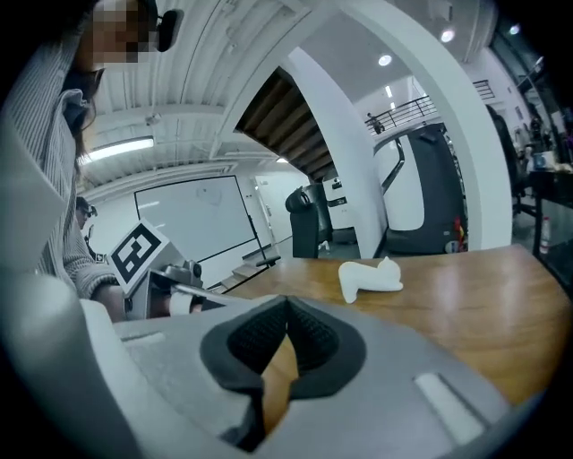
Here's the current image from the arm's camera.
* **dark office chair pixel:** 309,220
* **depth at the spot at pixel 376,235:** 4.0 ft
